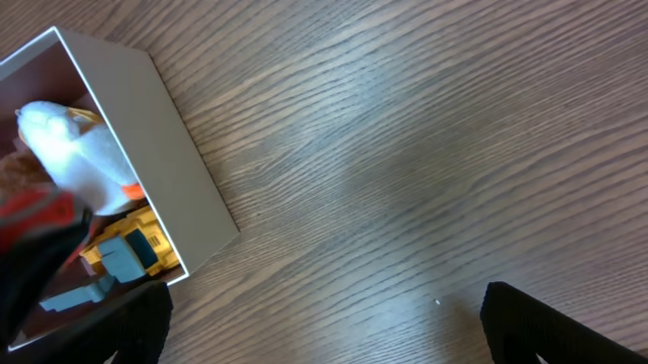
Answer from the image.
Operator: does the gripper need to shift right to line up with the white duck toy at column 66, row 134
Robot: no
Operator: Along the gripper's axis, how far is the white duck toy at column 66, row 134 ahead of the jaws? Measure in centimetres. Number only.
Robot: 17.5
